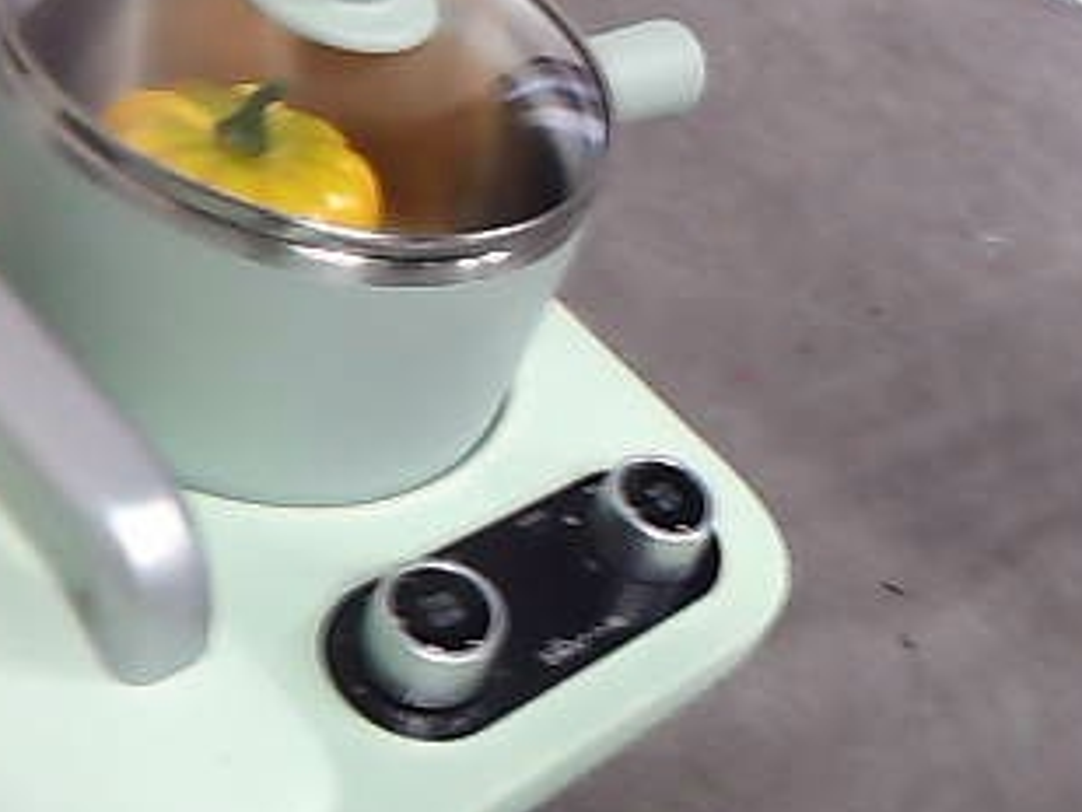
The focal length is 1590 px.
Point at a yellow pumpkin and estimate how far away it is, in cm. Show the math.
Pixel: (274, 155)
Endpoints: (132, 91), (379, 189)
Apparent size = √((379 - 132)² + (189 - 91)²) = 266 px
Real size ≈ 6.7 cm
Distance = focal length · real size / apparent size = 1590 · 6.7 / 266 = 40.0 cm
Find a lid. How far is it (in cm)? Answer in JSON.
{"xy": [267, 43], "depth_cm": 38.8}
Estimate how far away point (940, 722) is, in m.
0.521
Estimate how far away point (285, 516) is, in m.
0.411
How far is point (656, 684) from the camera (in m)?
0.417
